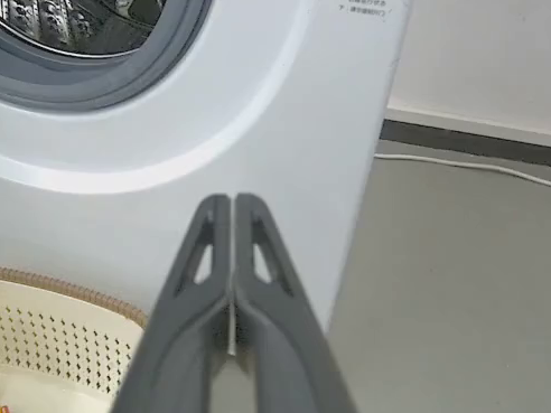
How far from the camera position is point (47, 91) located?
0.464m

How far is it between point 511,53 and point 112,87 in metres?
0.683

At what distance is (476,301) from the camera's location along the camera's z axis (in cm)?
77.7

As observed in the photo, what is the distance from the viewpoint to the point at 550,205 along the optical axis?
0.942m

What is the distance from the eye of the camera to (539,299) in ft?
2.592

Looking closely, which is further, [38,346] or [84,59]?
[38,346]

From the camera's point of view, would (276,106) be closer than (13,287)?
Yes

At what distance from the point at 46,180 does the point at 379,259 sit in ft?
1.610

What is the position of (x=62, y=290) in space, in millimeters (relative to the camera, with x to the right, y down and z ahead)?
(-216, 85, 540)

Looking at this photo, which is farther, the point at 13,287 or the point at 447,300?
the point at 447,300

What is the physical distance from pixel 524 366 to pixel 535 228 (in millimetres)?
267

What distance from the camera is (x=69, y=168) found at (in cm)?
51.3

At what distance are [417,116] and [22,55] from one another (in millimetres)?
682

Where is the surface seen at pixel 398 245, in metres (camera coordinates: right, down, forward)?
(0.179, 0.057, 0.847)

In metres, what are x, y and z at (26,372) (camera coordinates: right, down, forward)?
(-0.284, 0.189, 0.606)

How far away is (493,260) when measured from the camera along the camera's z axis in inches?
32.99

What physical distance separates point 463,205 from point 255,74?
24.01 inches

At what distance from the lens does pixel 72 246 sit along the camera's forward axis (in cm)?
56.6

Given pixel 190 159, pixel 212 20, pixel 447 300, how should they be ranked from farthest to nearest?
pixel 447 300 → pixel 190 159 → pixel 212 20

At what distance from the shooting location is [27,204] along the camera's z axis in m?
0.538

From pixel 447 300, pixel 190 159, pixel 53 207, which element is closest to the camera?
pixel 190 159

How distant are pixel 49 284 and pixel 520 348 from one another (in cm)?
57.3

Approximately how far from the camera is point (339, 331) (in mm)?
722
